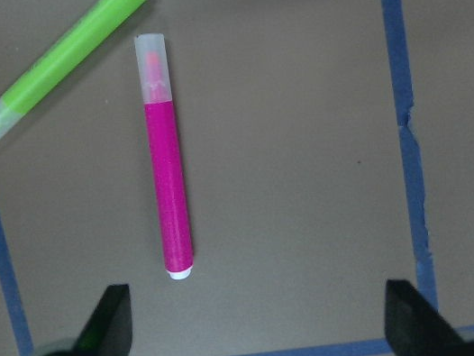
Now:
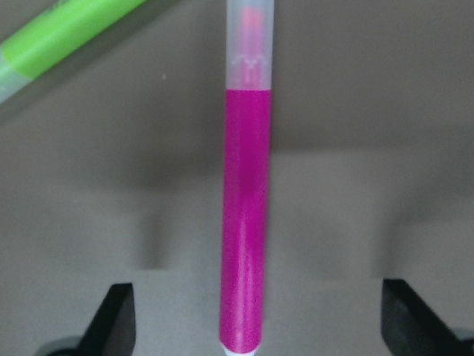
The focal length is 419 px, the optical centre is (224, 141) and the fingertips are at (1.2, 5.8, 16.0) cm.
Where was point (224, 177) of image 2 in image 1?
[152, 158]
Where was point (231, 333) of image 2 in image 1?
[169, 260]
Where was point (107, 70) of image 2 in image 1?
[70, 103]
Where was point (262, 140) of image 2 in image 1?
[171, 133]
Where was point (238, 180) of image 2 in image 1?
[160, 159]
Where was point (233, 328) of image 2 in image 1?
[170, 256]
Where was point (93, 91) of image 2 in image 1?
[63, 118]
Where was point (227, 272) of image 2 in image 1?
[161, 219]
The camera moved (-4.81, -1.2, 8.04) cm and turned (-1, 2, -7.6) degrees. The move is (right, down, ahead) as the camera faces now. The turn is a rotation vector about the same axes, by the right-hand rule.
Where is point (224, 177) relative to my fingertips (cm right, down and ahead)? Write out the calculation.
Same point in image 1: (152, 158)
Lens distortion: small
Corrected for the turn = (152, 158) rotated by (1, -2, 7.6) degrees = (136, 140)
Shift in x = 136 − 224 = -88 px
Pixels from centre = 136 − 224 = -88 px
Depth = (focal length × move right − pixels from centre × move ahead) ÷ shift = (419 × (-4.81) − (-88) × 8.04) ÷ (-88) = (-2015.39 − (-707.52)) ÷ (-88) = -1307.87 ÷ (-88) = 14.9 cm
Right of the camera = (x − centre x) × depth ÷ focal length = (224 − 224) × 14.9 ÷ 419 = 0.0 cm
Down from the camera = (y − centre y) × depth ÷ focal length = (177 − 141) × 14.9 ÷ 419 = 1.3 cm
From the fingertips = (right, down, depth) − fingertips = (0.0, 1.3, 14.9) − (1.2, 5.8, 16.0) = (-1.2, -4.5, -1.1) cm
Would the fingertips close on that exact spot? no
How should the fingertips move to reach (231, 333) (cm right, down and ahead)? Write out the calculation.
Same point in image 1: (169, 260)
Lens distortion: small
Corrected for the turn = (169, 260) rotated by (1, -2, 7.6) degrees = (140, 244)
Shift in x = 140 − 231 = -91 px
Pixels from centre = 140 − 224 = -84 px
Depth = (focal length × move right − pixels from centre × move ahead) ÷ shift = (419 × (-4.81) − (-84) × 8.04) ÷ (-91) = (-2015.39 − (-675.36)) ÷ (-91) = -1340.03 ÷ (-91) = 14.7 cm
Right of the camera = (x − centre x) × depth ÷ focal length = (231 − 224) × 14.7 ÷ 419 = 0.2 cm
Down from the camera = (y − centre y) × depth ÷ focal length = (333 − 141) × 14.7 ÷ 419 = 6.7 cm
From the fingertips = (right, down, depth) − fingertips = (0.2, 6.7, 14.7) − (1.2, 5.8, 16.0) = (-1.0, 0.9, -1.3) cm
Would the fingertips close on that exact spot? yes
